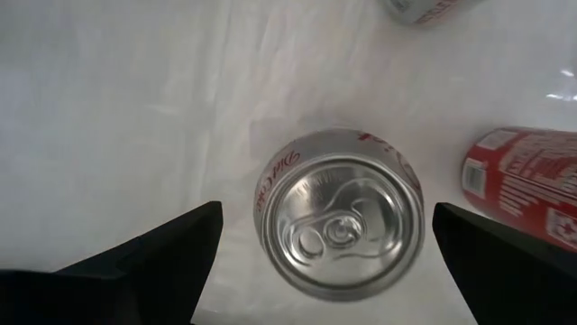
If I wanted my jaws lined up with the silver can near (340, 215), how far would I slide sideways? Reply in plain English. Answer: Relative to the jaws, the side-to-side position of the silver can near (340, 215) is 0.6 cm right.
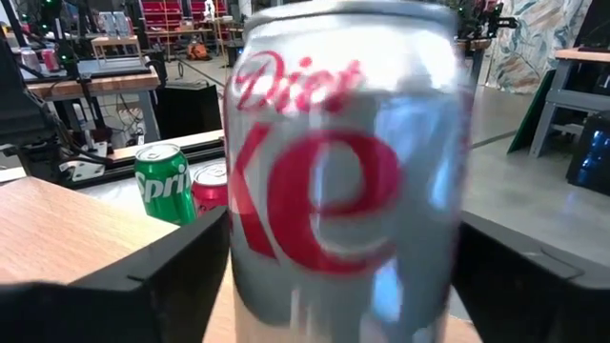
If I wanted my jaws lined up with the Sprite can near (164, 181), how far would I slide sideways? Reply in plain English. Answer: Relative to the jaws, the side-to-side position of the Sprite can near (164, 181) is 18.6 cm left.
